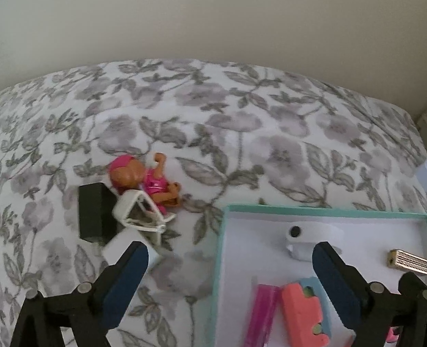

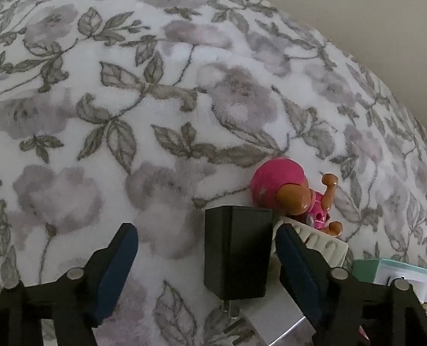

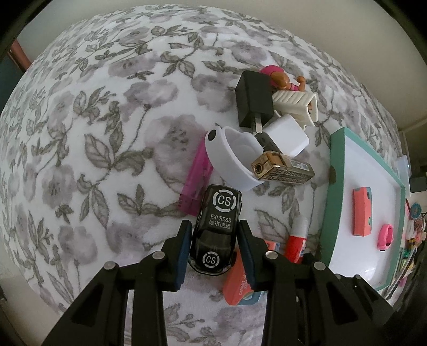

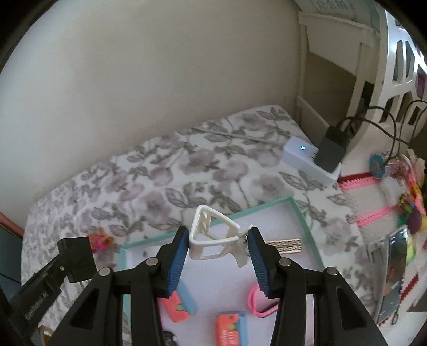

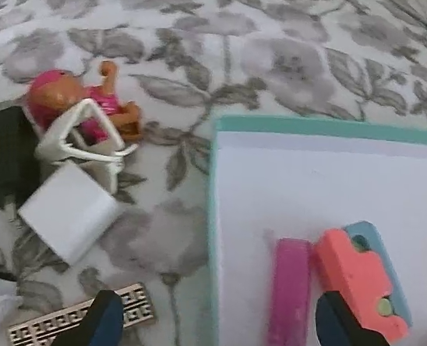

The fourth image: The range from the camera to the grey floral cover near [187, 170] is 319 millimeters.
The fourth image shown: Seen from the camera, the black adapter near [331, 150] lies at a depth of 195 millimeters.
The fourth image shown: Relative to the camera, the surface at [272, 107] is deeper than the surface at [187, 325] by 204 millimeters.
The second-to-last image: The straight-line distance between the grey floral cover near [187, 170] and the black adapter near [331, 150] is 259 millimeters.
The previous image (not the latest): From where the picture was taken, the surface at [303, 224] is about 206 millimeters away.
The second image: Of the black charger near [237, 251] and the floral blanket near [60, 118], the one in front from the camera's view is the black charger.
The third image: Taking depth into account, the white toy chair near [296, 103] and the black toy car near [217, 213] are 125 millimeters apart.
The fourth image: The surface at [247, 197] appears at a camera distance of 267 millimeters.
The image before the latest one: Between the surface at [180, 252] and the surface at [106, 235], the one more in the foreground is the surface at [180, 252].
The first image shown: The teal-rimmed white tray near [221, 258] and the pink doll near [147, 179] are 99 millimeters apart.
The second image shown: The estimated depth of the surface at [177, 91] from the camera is 168 millimeters.
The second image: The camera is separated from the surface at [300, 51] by 233 millimeters.
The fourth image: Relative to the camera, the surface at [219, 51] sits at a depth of 286 millimeters.
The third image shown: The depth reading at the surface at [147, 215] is 142 millimeters.
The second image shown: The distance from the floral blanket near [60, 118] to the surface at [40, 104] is 22 millimeters.
